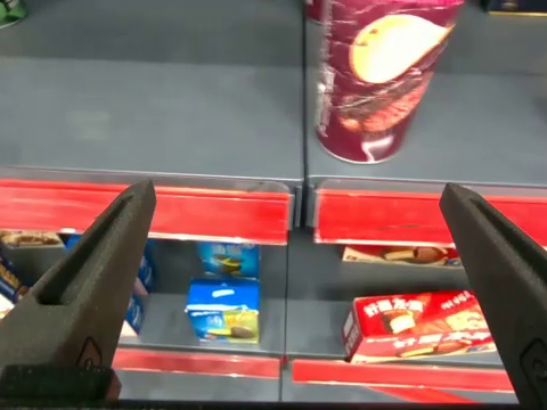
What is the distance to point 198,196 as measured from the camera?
0.254 meters

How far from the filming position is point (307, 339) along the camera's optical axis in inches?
22.35

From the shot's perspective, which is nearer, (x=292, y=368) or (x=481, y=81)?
(x=481, y=81)

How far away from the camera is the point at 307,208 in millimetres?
266

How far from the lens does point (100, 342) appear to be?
0.081 meters

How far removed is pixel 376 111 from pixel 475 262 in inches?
5.77

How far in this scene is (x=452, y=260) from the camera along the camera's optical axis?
61.9 centimetres

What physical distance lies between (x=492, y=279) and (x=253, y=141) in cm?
21.1

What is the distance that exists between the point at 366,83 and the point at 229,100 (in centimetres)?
13.4

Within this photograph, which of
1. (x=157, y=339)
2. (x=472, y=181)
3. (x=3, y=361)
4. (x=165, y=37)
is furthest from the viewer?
(x=157, y=339)

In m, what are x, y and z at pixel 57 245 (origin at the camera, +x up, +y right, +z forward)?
(-0.070, -0.372, 0.639)

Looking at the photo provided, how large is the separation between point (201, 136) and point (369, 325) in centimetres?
34.3

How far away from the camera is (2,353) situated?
0.064 m

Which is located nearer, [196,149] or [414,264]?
[196,149]

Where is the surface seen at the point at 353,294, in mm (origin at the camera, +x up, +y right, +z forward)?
(-147, 131, 610)

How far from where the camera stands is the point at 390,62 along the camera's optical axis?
0.204m

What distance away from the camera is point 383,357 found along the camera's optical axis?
529mm

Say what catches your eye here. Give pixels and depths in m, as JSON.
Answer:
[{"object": "maroon can", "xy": [378, 68], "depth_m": 0.209}]
